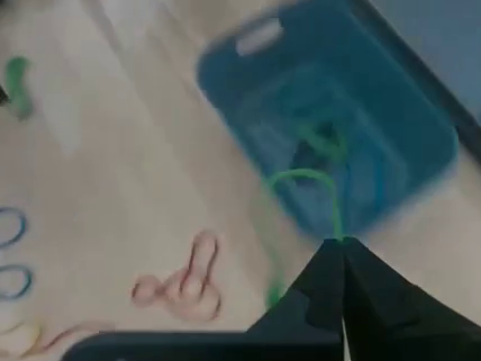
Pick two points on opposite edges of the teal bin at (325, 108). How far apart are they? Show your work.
Actual size ≈ 15.5 cm
Edge pixels: (257, 167), (391, 55)
Size in pixels = √((391 - 257)² + (167 - 55)²) = 175 px
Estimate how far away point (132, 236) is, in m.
0.337
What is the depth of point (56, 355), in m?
0.308
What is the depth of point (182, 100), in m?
0.376
